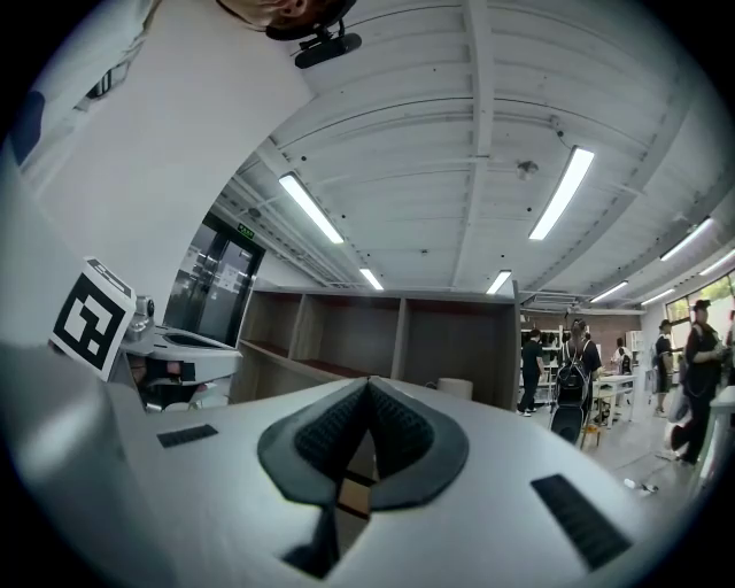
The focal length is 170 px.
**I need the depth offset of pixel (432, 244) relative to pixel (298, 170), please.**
~1.01 m

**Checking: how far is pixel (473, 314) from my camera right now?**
~0.43 m

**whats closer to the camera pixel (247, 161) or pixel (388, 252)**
pixel (247, 161)

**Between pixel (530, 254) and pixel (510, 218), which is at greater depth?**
pixel (530, 254)

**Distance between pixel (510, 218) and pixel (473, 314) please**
~2.33 m

